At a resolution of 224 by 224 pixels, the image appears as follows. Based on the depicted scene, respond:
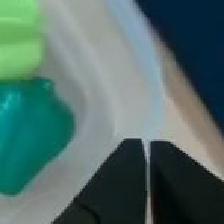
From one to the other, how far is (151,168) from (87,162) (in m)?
0.17

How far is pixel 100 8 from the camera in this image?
0.28 m

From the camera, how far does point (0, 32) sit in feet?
0.75

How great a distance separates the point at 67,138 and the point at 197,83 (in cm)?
8.4

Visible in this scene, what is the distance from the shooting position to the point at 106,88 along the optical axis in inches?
10.71

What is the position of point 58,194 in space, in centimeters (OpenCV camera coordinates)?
(-2.8, 4.3, 26.1)

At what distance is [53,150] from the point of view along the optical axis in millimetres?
230

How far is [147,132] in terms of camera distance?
0.894 ft

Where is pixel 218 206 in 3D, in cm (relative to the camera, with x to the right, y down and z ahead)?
(1.6, 1.4, 7.5)

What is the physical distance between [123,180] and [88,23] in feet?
0.66

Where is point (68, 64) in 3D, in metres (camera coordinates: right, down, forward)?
(-0.024, -0.027, 0.271)

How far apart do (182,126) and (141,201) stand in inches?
7.96

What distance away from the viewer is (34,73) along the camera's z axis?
0.24m

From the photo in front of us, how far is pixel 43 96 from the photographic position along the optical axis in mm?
227

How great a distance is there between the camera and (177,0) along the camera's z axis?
27.9 centimetres

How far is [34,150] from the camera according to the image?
223 millimetres

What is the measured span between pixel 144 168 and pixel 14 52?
0.16 meters
